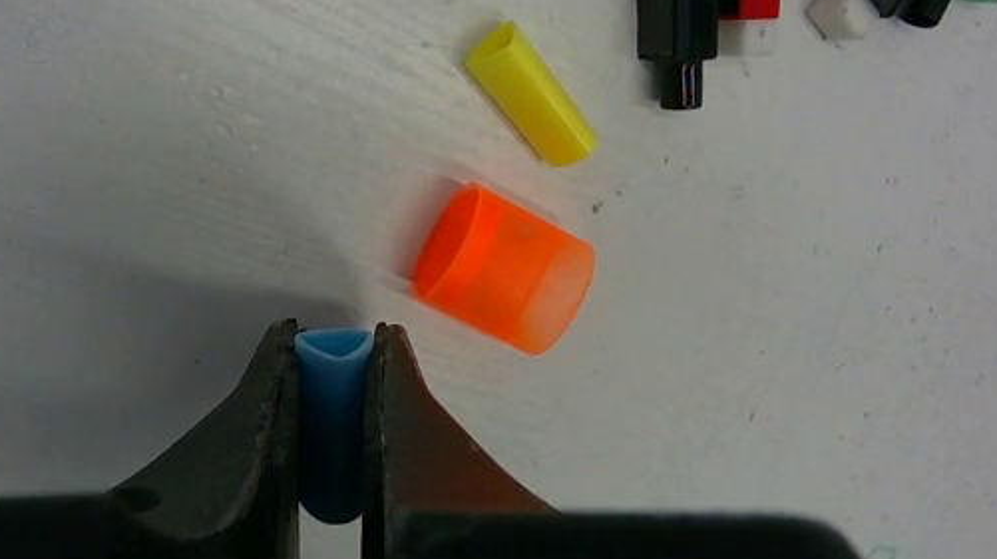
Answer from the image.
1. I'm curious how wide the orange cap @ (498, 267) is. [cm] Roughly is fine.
3 centimeters
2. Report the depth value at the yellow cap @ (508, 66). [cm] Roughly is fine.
15 centimeters
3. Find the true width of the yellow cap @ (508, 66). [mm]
12 millimeters
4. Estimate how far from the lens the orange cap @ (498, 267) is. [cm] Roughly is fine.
15 centimeters
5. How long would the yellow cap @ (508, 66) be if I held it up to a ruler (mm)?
31 millimeters
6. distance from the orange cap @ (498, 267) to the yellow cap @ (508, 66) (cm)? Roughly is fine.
4 centimeters
